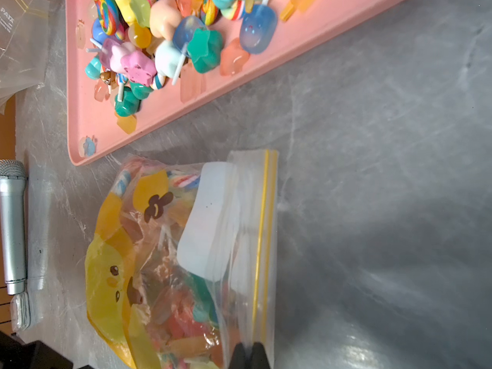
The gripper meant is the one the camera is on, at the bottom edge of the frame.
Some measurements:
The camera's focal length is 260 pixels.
Horizontal alignment with the tray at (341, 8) requires moving which way, left or right?

Right

How far do you have to raise or lower the gripper, in its own frame, to point straight at the tray in centimeters?

Up 11 cm

How far away does the tray sit from the point where this was shot in centimeters?

Approximately 12 cm

